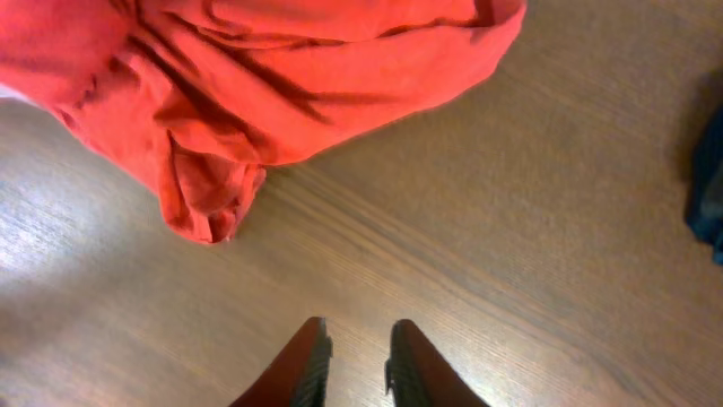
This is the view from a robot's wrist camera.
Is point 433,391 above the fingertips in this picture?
No
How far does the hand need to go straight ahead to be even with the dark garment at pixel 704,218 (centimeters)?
~16.3 cm
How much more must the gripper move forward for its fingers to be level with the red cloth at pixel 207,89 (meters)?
~0.227 m
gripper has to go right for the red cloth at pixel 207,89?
No
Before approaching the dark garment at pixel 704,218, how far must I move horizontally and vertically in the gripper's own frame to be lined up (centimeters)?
Right by 24.8 cm / down by 4.8 cm
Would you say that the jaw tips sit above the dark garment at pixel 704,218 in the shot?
No
